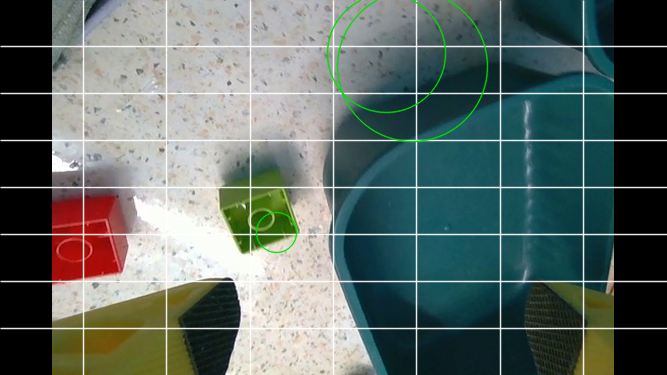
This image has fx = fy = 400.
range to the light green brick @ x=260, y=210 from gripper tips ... 127 mm.
